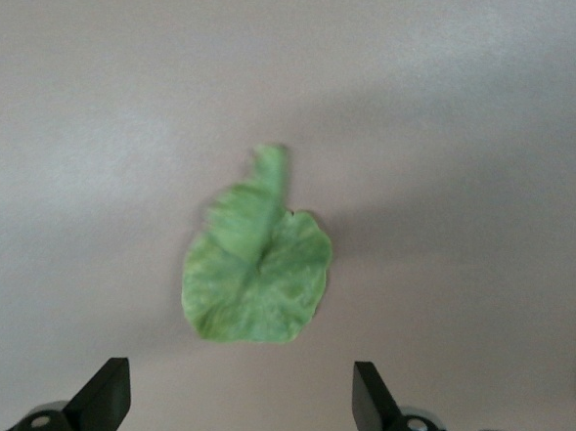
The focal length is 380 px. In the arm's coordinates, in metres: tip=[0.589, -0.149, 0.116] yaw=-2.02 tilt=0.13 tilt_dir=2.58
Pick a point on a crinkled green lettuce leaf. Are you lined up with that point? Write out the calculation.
Crinkled green lettuce leaf: pixel (257, 264)
Going straight down, the gripper lands at: (254, 286)
Error right in the picture ≈ 0.003 m
Error up in the picture ≈ 0.017 m
Picture right, in the arm's axes = (cos(yaw), sin(yaw)) = (cos(-2.02), sin(-2.02)) = (-0.434, -0.901)
Picture up, in the arm's axes = (-sin(yaw), cos(yaw)) = (0.901, -0.434)
Move = error right × picture right + error up × picture up = 0.003 × (-0.434, -0.901) + 0.017 × (0.901, -0.434) = (0.014, -0.010) m
New position = tip + move = (0.589, -0.149) + (0.014, -0.010) = (0.603, -0.159) m
Length of the move = √(0.014² + (-0.010)²) = 0.017 m
Lined up (within 0.02 m)? 0.017 < 0.02, so yes
